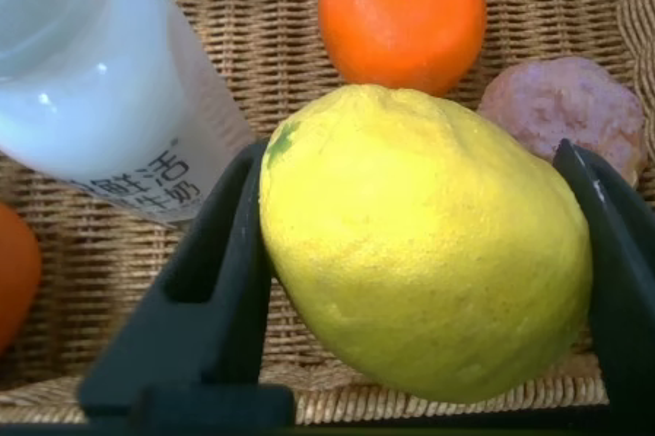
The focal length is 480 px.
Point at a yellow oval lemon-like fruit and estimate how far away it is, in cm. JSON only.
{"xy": [425, 231], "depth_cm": 7.9}
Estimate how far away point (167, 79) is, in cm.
11.5
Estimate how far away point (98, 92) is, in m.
0.103
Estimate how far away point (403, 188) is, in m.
0.081
